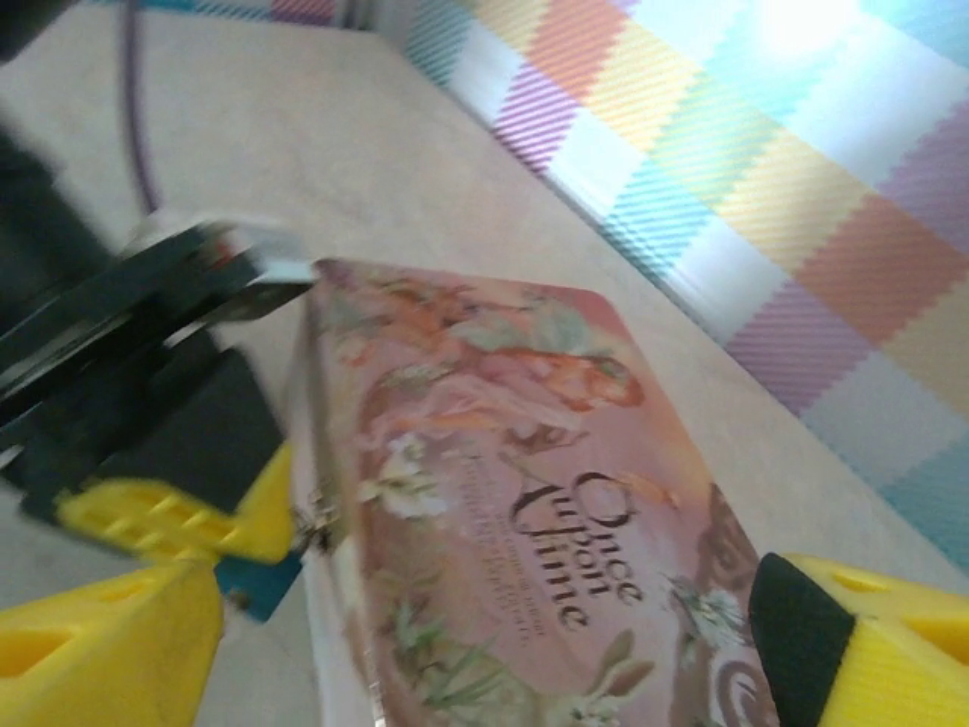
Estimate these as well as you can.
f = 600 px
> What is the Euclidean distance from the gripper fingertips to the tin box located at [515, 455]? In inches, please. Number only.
6.1
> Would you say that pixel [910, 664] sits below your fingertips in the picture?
yes
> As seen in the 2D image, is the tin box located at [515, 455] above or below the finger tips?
above
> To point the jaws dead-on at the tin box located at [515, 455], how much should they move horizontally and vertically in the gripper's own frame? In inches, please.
right 0.5, down 2.8
